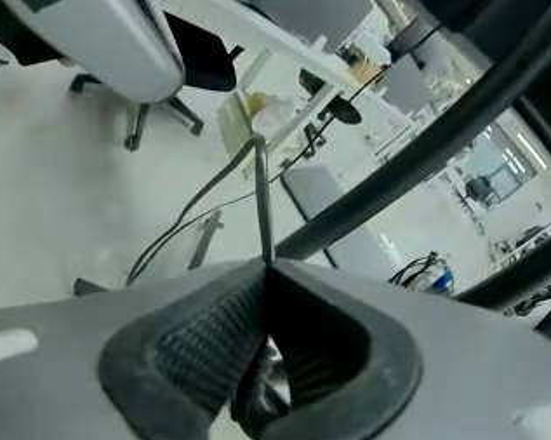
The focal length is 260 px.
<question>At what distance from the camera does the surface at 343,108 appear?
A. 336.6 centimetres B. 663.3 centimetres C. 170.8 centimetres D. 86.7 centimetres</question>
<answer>C. 170.8 centimetres</answer>
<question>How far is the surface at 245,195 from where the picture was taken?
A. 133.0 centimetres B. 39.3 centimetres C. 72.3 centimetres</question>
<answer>A. 133.0 centimetres</answer>
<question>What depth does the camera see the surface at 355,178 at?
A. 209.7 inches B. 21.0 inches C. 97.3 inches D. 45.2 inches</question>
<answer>C. 97.3 inches</answer>
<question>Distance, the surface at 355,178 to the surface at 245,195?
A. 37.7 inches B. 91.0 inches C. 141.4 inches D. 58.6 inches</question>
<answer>D. 58.6 inches</answer>
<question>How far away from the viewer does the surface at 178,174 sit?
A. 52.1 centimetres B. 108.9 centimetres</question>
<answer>B. 108.9 centimetres</answer>
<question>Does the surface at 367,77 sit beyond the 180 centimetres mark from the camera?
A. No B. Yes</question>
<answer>A. No</answer>
